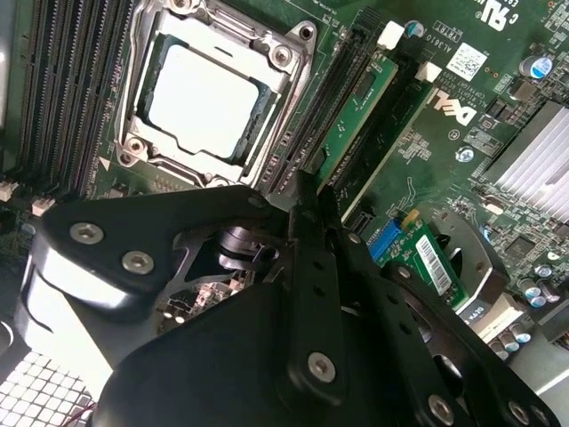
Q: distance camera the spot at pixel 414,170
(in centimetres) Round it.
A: Approximately 18 cm.
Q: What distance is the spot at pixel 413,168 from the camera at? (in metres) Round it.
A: Roughly 0.17 m from the viewpoint.
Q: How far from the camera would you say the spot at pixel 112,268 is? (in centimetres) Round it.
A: Its depth is about 7 cm.
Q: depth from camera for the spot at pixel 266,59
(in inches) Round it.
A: The depth is 6 in.
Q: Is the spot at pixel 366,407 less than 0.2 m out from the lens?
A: yes
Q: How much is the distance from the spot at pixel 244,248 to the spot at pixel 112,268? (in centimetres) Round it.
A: 5 cm
